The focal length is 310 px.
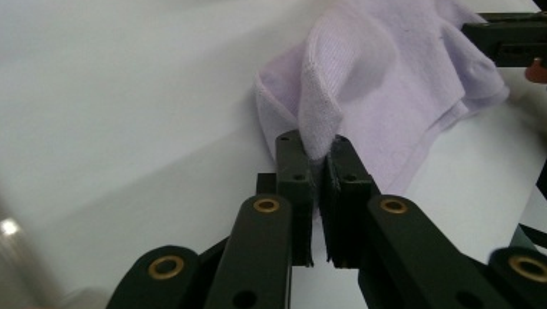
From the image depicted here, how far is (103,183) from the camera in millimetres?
96

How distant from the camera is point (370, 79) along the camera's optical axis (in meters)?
0.14

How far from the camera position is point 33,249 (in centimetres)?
8.3

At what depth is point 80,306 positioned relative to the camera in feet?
0.27

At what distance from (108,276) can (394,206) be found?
3.13 inches

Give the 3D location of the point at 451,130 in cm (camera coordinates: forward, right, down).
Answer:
(18.0, 10.5, -1.4)

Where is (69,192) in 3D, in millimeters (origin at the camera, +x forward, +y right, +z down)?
(91, -60, 11)

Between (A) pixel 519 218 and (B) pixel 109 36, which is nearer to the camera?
(B) pixel 109 36

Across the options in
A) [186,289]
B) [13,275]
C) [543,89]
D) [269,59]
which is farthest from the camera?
[543,89]

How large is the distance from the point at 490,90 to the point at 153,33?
0.18 m

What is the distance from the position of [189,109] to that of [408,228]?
0.284 feet

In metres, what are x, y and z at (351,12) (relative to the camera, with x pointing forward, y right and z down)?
(0.140, 0.036, -0.065)

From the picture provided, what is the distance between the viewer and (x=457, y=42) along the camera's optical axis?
164 millimetres

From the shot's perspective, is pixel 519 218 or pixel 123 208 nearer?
pixel 123 208

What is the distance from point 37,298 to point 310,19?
0.520 ft

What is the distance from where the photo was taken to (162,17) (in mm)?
127

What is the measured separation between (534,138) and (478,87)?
0.285 feet

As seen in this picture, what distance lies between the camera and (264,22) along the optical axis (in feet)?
0.49

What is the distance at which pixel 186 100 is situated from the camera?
0.12 metres

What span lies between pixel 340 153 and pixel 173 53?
0.257ft

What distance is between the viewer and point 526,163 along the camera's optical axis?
199 millimetres

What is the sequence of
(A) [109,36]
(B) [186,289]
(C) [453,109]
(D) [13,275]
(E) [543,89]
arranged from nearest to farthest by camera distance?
(B) [186,289], (D) [13,275], (A) [109,36], (C) [453,109], (E) [543,89]

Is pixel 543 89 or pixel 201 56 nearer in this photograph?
pixel 201 56
